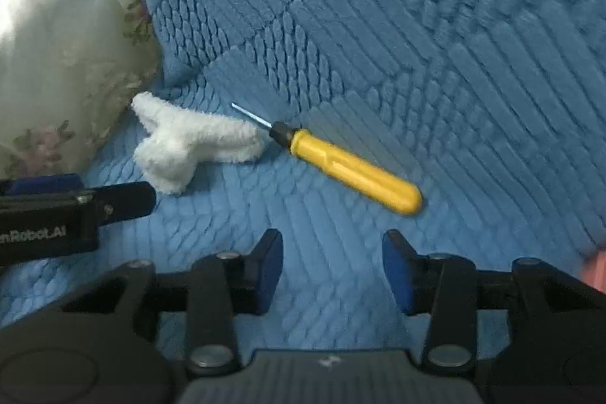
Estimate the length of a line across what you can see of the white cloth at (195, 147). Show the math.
Actual size ≈ 5.5 cm
Edge pixels: (186, 188), (203, 112)
Size in the image = √((203 - 186)² + (188 - 112)²) = 78 px
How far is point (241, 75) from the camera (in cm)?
29.7
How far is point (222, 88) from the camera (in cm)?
31.7
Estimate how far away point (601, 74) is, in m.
0.15
